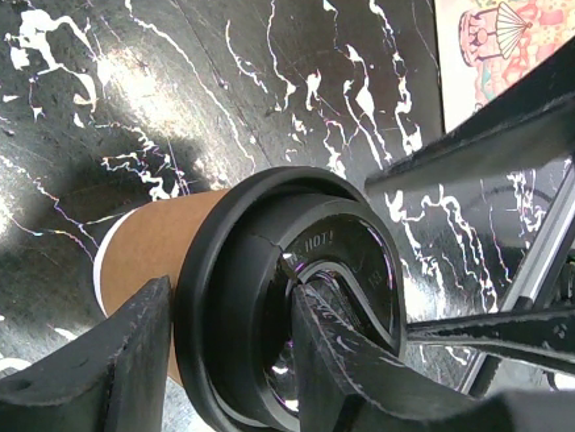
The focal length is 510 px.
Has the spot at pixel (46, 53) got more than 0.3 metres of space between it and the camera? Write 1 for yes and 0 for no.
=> 0
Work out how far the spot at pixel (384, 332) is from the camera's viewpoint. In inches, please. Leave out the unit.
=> 6.8
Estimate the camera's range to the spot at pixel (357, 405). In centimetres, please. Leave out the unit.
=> 6.7
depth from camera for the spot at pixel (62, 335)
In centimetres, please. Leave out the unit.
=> 19.7
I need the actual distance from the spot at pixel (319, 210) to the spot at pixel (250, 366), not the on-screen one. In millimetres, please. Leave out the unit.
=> 47
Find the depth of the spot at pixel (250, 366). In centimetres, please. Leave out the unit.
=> 13.2
